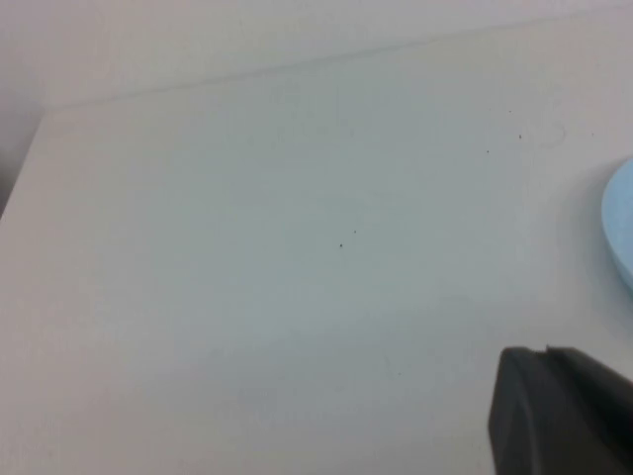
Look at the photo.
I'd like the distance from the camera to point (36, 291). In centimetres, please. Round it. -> About 40 centimetres.
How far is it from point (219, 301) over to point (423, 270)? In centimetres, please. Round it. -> About 12 centimetres.
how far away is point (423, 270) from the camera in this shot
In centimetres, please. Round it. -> About 36 centimetres.
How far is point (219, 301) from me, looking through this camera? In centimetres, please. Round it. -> About 36 centimetres.
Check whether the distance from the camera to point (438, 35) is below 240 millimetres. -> No.
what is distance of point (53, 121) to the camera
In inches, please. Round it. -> About 23 inches.
